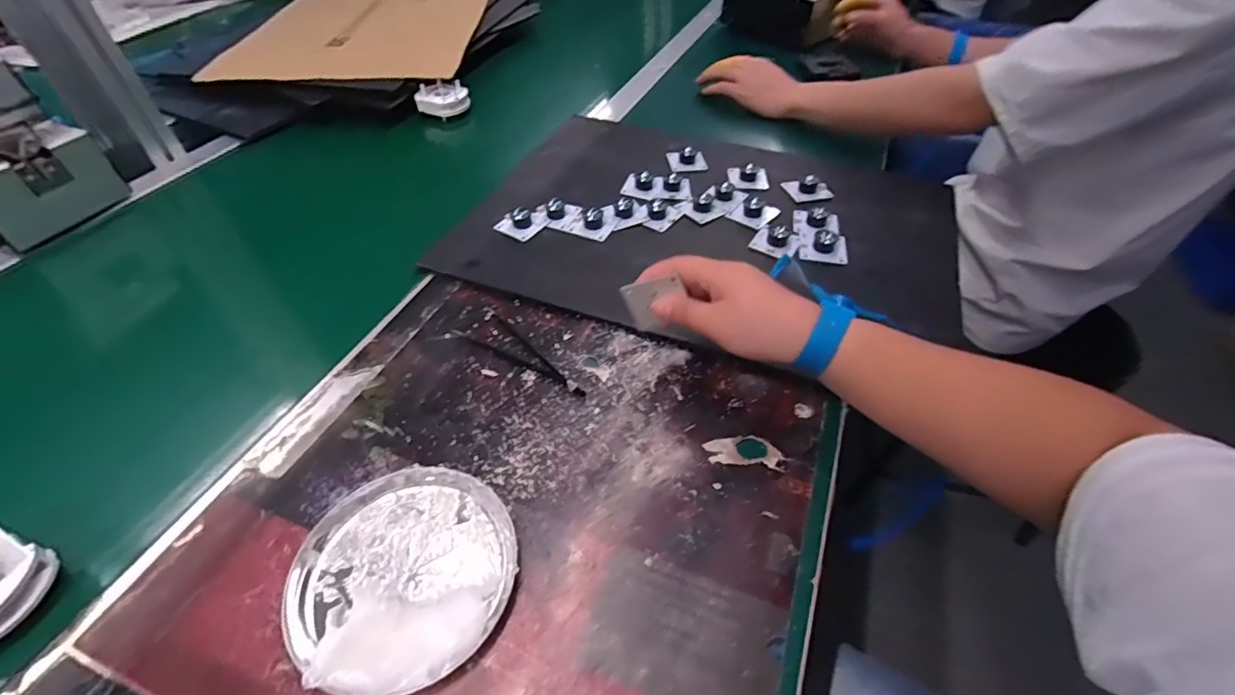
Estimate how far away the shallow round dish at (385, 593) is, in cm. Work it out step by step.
Edges: (286, 579), (516, 579)
Real size parallel to the image plane ≈ 13.6 cm
Size in pixels = 516 − 286 = 230 px
Focal length ≈ 530 px
Depth = focal length × real size ÷ size in pixels = 530 × 13.6 ÷ 230 = 31.3 cm
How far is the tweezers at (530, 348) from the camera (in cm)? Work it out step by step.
Edges: (490, 314), (586, 396)
Real size parallel to the image plane ≈ 10.4 cm
Size in pixels = √((586 − 490)² + (396 − 314)²) = 126 px
Depth = focal length × real size ÷ size in pixels = 530 × 10.4 ÷ 126 = 43.7 cm
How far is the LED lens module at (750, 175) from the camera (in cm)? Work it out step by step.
Edges: (727, 177), (767, 177)
Real size parallel to the image plane ≈ 4.6 cm
Size in pixels = 767 − 727 = 40 px
Depth = focal length × real size ÷ size in pixels = 530 × 4.6 ÷ 40 = 61.0 cm
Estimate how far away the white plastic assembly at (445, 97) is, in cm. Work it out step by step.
Edges: (413, 99), (471, 99)
Real size parallel to the image plane ≈ 8.0 cm
Size in pixels = 471 − 413 = 58 px
Depth = focal length × real size ÷ size in pixels = 530 × 8.0 ÷ 58 = 73.1 cm
